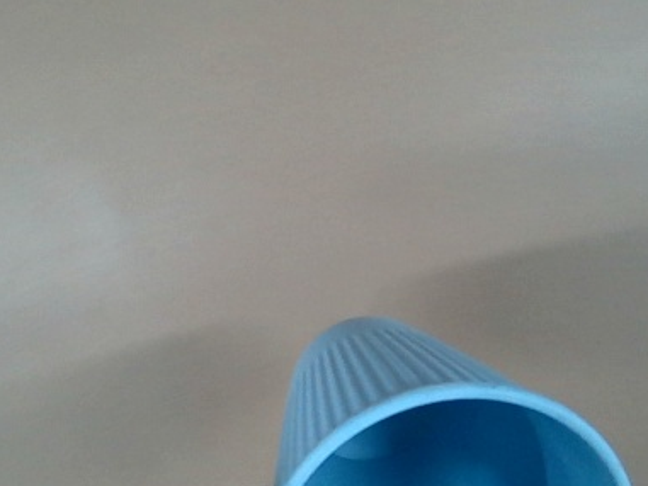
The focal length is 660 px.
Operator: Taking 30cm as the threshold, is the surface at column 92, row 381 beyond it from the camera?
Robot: yes
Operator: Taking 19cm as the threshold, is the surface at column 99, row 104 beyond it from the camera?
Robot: yes
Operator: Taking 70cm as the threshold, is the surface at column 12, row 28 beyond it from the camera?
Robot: no
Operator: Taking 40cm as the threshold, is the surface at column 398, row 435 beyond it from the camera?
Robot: no
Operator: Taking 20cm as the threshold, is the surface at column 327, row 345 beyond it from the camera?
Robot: yes
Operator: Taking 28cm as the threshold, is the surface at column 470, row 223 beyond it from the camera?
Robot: yes
